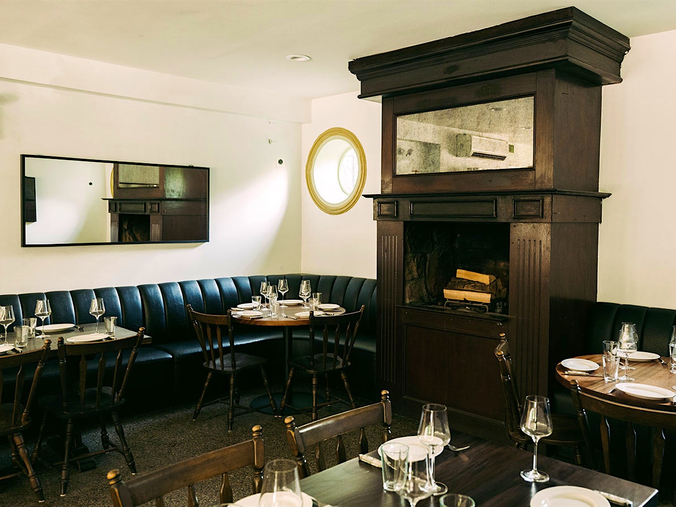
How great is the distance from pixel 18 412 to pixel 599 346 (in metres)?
3.44

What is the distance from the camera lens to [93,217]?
498 centimetres

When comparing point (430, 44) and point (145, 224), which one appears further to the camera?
point (145, 224)

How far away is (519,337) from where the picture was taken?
3.78 metres

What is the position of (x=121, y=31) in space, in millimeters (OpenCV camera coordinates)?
(-1452, -1495, 4103)

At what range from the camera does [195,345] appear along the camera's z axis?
16.2ft

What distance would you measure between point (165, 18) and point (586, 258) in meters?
3.17

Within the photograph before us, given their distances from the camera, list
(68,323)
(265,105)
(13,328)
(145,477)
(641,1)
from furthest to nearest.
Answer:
(265,105)
(68,323)
(13,328)
(641,1)
(145,477)

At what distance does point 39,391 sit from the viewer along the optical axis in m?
4.00

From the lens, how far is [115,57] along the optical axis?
4.77 meters

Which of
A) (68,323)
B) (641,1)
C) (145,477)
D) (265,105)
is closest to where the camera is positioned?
(145,477)

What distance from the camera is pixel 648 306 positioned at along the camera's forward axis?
392 centimetres

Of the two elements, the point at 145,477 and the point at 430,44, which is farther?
the point at 430,44

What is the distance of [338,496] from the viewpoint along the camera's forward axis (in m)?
1.63

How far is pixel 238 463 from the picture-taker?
68.2 inches

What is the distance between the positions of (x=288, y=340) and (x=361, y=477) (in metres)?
2.79

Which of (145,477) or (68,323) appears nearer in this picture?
(145,477)

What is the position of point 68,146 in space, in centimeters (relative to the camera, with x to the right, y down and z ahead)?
(-212, -84, 482)

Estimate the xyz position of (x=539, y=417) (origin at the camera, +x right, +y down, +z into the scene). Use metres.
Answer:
(0.59, 0.48, 1.73)

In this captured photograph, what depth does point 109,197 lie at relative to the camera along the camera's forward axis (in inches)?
199

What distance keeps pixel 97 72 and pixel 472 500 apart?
459cm

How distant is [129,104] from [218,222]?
4.28 feet

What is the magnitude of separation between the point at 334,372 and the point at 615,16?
292cm
